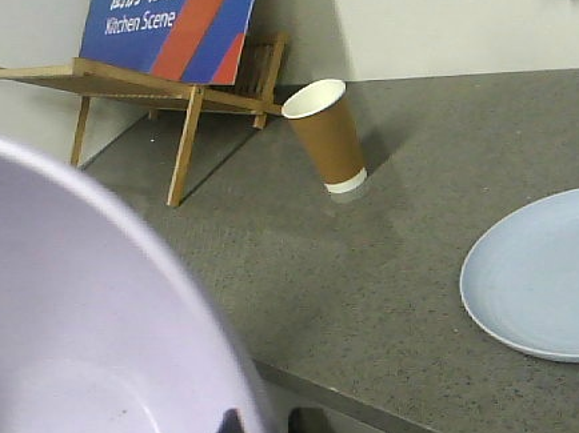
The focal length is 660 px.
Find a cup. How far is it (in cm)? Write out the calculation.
Location: (318, 112)
Opposite edges: (307, 87), (362, 181)
Span in pixels = sqrt((362 - 307)**2 + (181 - 87)**2) = 109 px
Physical span ~ 14.8 cm
Distance = focal length * physical span / span in pixels = 660 * 14.8 / 109 = 89.6 cm
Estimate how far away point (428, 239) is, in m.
0.755
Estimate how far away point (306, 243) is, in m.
0.853
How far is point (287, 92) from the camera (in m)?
1.270
